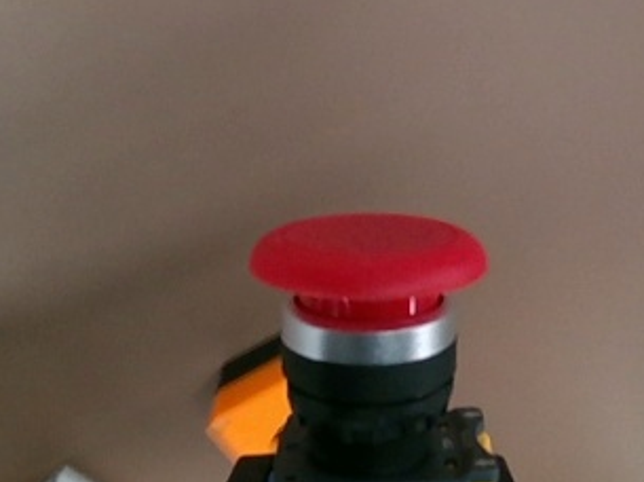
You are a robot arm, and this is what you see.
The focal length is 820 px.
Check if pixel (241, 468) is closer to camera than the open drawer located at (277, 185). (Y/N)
I'd need a view that shows the open drawer, and this one doesn't.
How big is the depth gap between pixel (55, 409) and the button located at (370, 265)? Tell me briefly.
47.0 cm behind.
